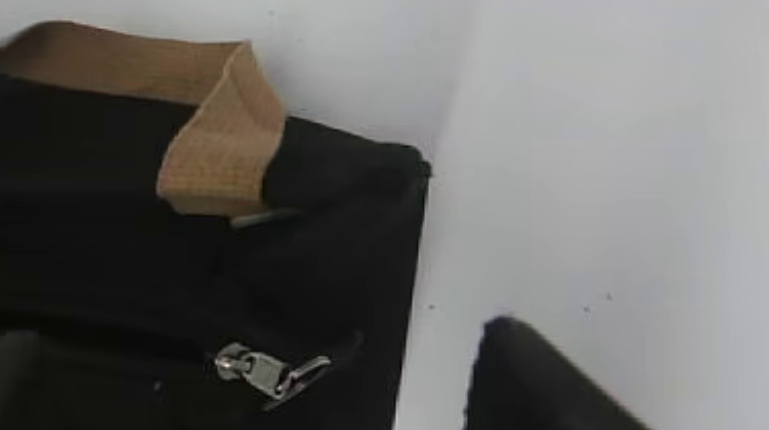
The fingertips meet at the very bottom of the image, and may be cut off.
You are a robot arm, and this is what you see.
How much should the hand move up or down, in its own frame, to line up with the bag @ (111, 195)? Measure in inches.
Move 1.1 inches down.
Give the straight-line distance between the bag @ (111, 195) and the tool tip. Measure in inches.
About 5.2 inches from the bag @ (111, 195).
